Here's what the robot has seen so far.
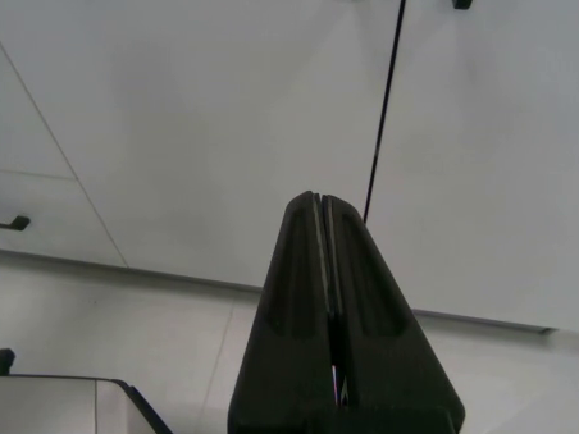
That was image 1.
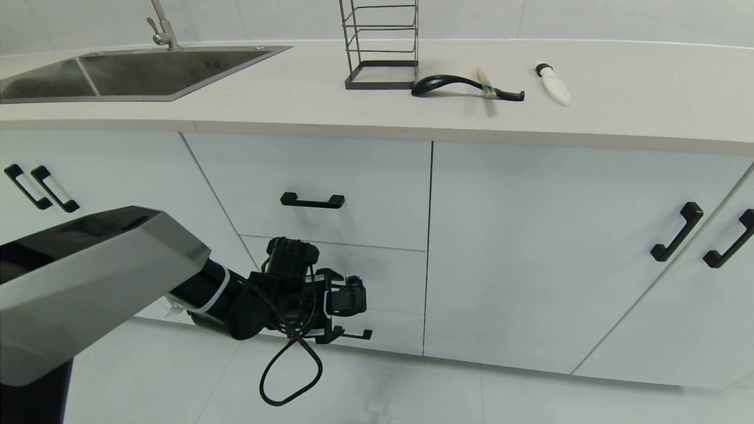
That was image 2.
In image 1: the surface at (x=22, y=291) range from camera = 0.840 metres
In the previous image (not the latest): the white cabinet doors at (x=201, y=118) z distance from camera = 0.471 metres
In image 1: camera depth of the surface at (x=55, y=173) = 0.579 metres
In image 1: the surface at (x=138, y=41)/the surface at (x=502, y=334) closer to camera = the surface at (x=138, y=41)
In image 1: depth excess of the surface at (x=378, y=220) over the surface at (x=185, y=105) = 0.110 metres
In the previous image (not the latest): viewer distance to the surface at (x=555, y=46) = 0.358 metres
